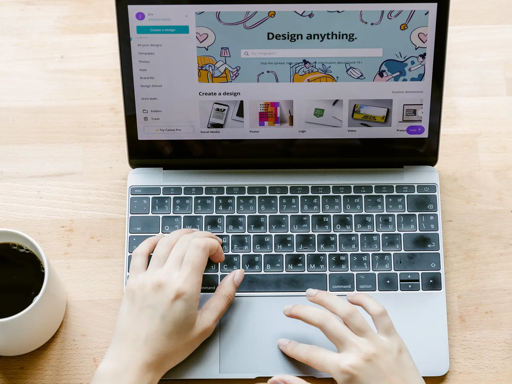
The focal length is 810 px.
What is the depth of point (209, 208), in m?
0.727
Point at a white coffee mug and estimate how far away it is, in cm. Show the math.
Position in the image: (12, 325)
Edge pixels: (4, 229), (8, 355)
Size in pixels = sqrt((8 - 4)^2 + (355 - 229)^2) = 126 px
Physical size: about 10.2 cm
Distance = focal length * physical size / size in pixels = 810 * 10.2 / 126 = 65.6 cm
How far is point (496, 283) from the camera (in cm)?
73.1
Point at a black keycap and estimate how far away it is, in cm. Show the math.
Position in the image: (283, 282)
Edge pixels: (221, 276), (326, 281)
Size in pixels = sqrt((326 - 221)^2 + (281 - 276)^2) = 105 px
Physical size: about 9.1 cm
Distance = focal length * physical size / size in pixels = 810 * 9.1 / 105 = 70.2 cm
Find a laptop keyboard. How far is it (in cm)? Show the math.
Position in the image: (304, 235)
Edge pixels: (129, 217), (438, 246)
Size in pixels = sqrt((438 - 129)^2 + (246 - 217)^2) = 310 px
Physical size: about 27.5 cm
Distance = focal length * physical size / size in pixels = 810 * 27.5 / 310 = 71.9 cm
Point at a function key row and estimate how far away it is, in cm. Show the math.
Position in the image: (276, 189)
Edge pixels: (129, 191), (436, 189)
Size in pixels = sqrt((436 - 129)^2 + (191 - 189)^2) = 307 px
Physical size: about 27.7 cm
Distance = focal length * physical size / size in pixels = 810 * 27.7 / 307 = 73.1 cm
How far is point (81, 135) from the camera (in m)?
0.775
